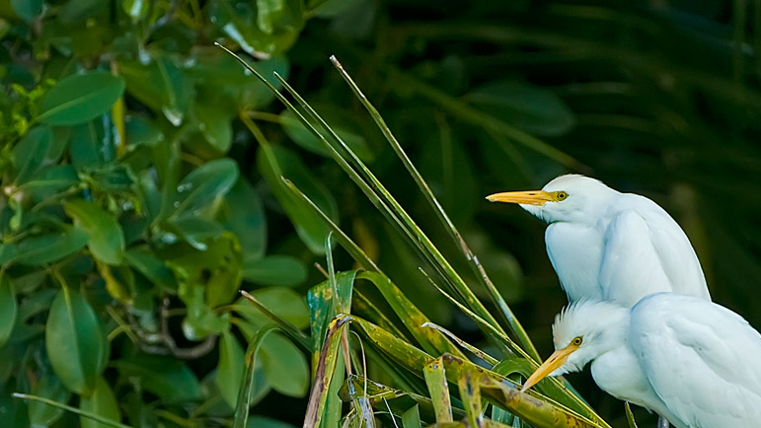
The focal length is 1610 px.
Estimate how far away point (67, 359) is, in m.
1.49
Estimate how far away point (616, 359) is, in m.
1.31
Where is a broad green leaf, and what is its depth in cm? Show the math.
Pixel: (291, 201)
Edge pixels: (267, 145), (325, 250)
Span in pixels = sqrt((325 - 267)**2 + (250 - 145)**2) = 120 px
Physical span ~ 12.5 cm
Depth = focal length * physical span / span in pixels = 1610 * 12.5 / 120 = 167.7 cm
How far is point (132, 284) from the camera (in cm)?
155.7
